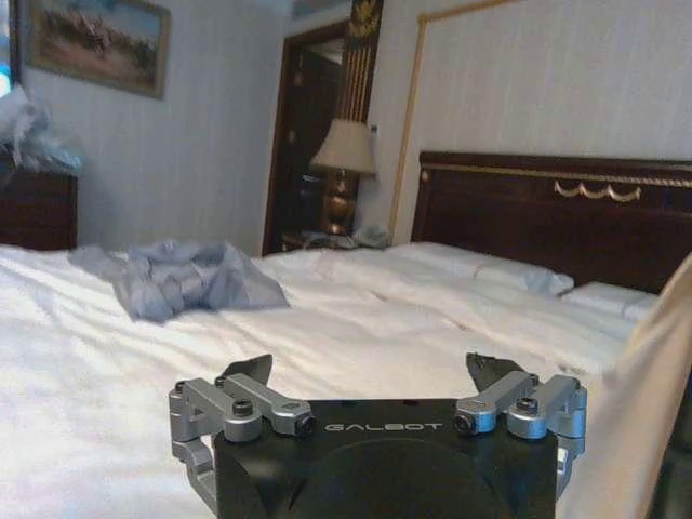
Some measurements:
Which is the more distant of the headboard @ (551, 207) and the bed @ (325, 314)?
the headboard

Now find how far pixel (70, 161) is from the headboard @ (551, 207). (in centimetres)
roughly 259.9 cm

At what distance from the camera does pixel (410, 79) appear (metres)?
roughly 2.637 m

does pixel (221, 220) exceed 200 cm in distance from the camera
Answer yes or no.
yes

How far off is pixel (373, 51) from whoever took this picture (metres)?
roughly 2.847 m

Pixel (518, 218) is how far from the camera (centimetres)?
roughly 209.7 cm

